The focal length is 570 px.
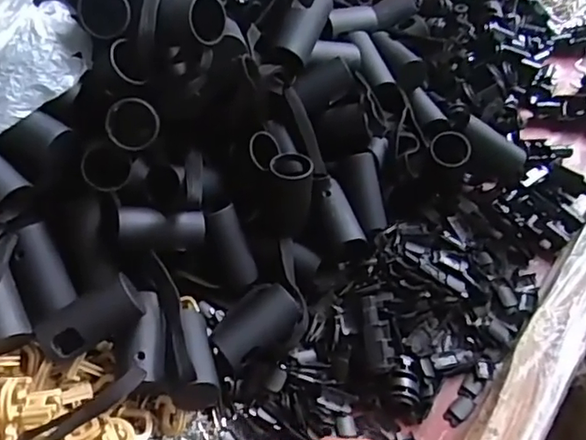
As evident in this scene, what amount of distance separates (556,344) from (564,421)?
0.208ft

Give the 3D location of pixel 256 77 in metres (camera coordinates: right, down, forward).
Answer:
(-0.024, -0.094, 0.376)

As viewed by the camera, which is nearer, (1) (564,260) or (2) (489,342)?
(2) (489,342)

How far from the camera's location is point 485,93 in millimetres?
550

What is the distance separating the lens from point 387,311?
42.1cm

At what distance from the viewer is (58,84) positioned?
35.3cm

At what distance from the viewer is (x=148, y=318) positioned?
1.219 feet

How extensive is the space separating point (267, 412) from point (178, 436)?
0.204 ft

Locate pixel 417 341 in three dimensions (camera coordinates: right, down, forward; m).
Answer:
(0.093, 0.091, 0.429)

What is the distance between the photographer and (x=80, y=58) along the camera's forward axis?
36.1cm

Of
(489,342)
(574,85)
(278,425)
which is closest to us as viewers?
(278,425)

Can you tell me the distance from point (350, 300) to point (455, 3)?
350 millimetres

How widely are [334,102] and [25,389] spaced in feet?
0.982

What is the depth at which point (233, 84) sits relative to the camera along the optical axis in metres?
0.398

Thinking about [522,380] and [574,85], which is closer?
[522,380]

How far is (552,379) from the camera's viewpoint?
42.0cm

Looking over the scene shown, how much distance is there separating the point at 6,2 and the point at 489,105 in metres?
0.414

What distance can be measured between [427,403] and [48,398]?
10.00 inches

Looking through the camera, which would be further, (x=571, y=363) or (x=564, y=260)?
(x=564, y=260)

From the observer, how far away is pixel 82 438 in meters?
0.343

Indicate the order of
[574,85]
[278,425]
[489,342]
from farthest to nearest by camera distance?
[574,85] → [489,342] → [278,425]

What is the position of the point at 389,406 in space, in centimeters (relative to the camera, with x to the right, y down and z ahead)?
(6.9, 13.3, 41.2)

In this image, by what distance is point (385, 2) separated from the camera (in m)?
0.571
